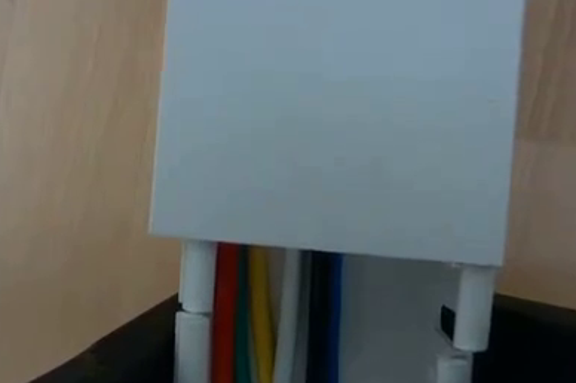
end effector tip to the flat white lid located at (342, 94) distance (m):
0.055
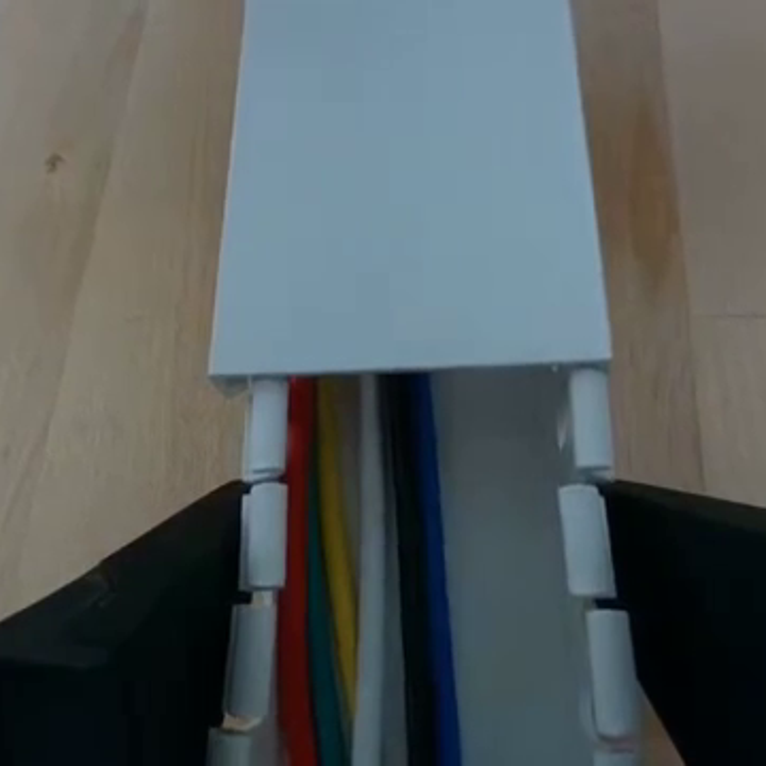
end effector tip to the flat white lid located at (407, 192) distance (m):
0.049
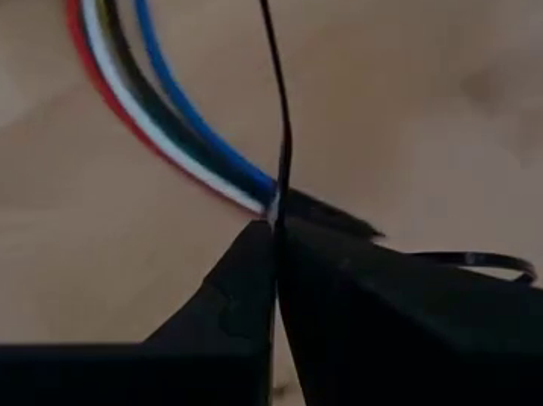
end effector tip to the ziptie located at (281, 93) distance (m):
0.098
